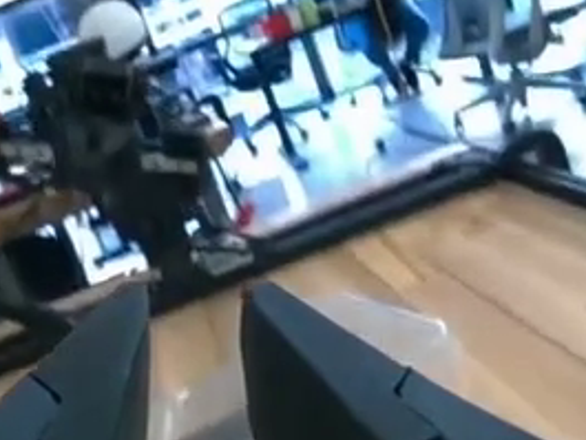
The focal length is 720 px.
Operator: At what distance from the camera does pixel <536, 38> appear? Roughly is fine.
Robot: 3964 mm
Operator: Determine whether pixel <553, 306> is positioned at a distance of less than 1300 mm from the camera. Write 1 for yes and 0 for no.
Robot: 1
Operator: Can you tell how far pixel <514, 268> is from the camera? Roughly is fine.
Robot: 640 mm
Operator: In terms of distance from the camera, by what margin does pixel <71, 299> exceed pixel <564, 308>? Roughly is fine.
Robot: 350 mm
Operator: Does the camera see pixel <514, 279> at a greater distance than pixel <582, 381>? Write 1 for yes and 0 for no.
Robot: 1
